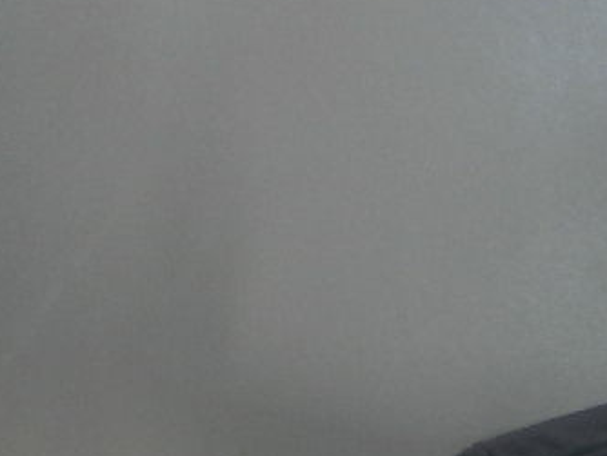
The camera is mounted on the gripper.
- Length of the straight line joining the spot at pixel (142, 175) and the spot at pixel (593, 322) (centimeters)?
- about 15.4 centimeters
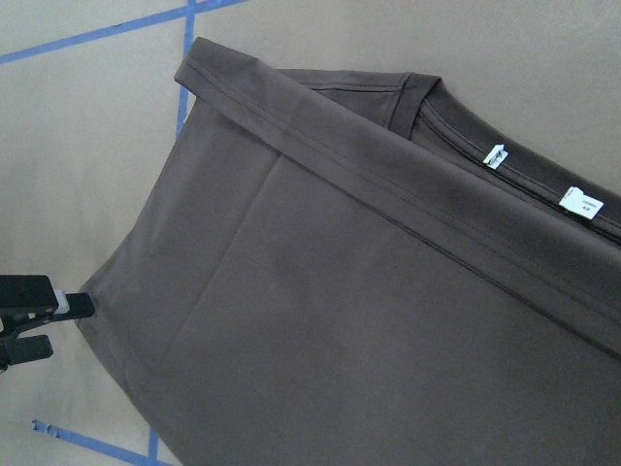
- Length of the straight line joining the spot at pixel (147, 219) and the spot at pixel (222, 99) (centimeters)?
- about 12.4 centimeters
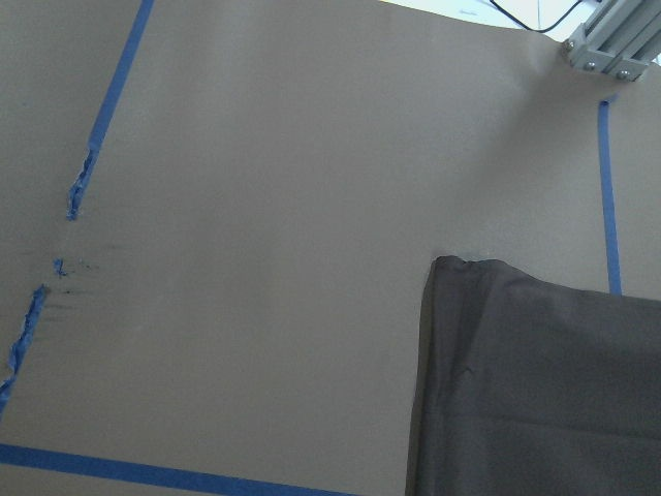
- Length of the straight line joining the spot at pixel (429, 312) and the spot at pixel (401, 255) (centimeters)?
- about 4.5 centimeters
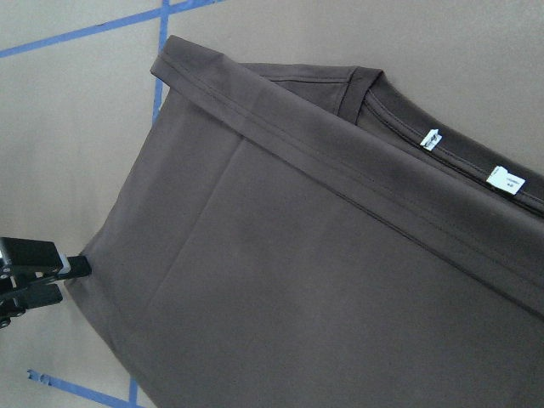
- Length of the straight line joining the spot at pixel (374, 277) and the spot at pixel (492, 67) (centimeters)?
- about 16.6 centimeters
